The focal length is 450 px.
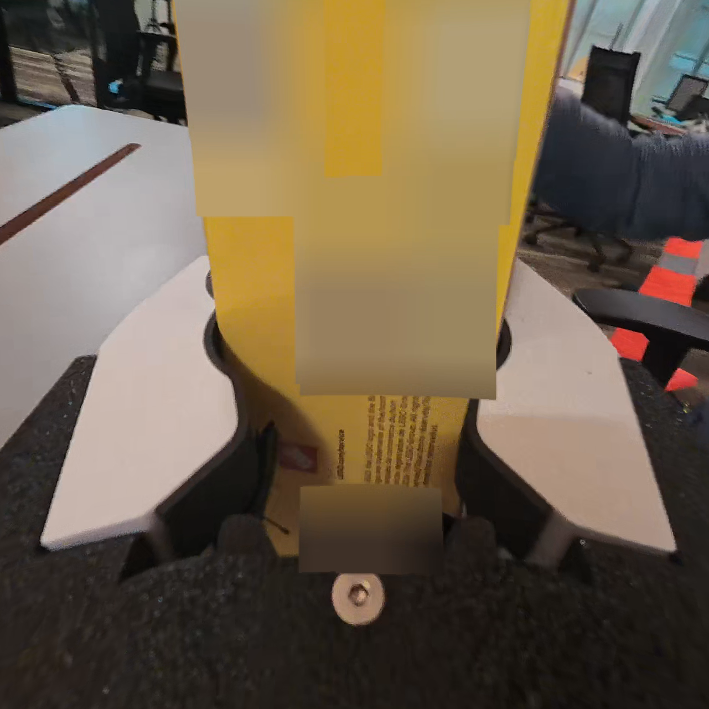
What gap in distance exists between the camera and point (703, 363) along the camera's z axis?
78.10 inches

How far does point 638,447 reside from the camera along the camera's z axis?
0.07 meters

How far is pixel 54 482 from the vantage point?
6.8 centimetres

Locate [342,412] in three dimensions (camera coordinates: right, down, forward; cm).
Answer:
(-0.2, 1.1, 9.7)

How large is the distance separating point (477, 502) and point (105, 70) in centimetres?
241.3

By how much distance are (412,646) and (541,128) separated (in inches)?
2.69

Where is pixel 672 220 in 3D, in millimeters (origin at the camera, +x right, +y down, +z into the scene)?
(315, -138, 427)

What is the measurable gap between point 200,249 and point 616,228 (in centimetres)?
44.6

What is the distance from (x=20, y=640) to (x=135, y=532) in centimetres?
1.4

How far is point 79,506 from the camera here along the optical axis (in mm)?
66

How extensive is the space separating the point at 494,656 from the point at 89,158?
2.392 feet

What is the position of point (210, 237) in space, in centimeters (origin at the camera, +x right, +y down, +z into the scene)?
(-2.7, -2.3, 8.0)

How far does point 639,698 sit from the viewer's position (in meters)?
0.05

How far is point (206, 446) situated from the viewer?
7.3 centimetres

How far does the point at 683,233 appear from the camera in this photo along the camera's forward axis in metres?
0.44

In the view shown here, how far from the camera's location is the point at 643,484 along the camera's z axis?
0.07 m

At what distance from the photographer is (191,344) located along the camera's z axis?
0.298 feet
